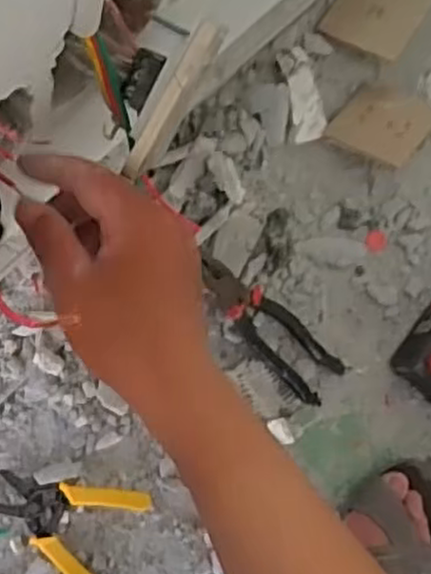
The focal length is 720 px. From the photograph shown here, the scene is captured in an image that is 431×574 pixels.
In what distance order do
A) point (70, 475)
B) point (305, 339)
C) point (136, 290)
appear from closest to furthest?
point (136, 290)
point (70, 475)
point (305, 339)

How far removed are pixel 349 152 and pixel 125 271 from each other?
49.7 cm

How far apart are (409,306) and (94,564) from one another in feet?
1.377

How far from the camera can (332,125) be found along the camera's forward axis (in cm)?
77.1

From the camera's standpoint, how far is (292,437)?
2.351 feet

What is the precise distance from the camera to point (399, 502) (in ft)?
2.313

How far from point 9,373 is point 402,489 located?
40.0cm

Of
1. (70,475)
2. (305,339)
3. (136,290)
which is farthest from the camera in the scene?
(305,339)

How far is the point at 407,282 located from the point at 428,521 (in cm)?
24.5

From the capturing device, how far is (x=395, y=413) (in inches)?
29.77

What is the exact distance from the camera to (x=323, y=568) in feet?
0.990

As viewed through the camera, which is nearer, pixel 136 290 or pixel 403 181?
pixel 136 290

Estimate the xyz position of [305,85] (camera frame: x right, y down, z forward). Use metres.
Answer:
(0.088, -0.201, 0.763)

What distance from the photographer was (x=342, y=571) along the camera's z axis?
0.984 ft

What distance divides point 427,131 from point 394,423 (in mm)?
297

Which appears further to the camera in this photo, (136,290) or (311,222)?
(311,222)

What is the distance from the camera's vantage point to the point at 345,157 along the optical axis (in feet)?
2.558

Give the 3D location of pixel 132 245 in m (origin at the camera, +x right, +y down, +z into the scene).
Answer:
(-0.038, -0.018, 0.327)

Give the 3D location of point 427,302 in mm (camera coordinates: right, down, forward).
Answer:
(219, 19, 779)

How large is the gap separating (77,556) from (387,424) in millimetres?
342

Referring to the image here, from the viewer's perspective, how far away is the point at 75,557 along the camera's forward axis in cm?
66.6

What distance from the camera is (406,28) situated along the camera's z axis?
759mm

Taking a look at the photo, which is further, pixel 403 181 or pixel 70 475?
pixel 403 181
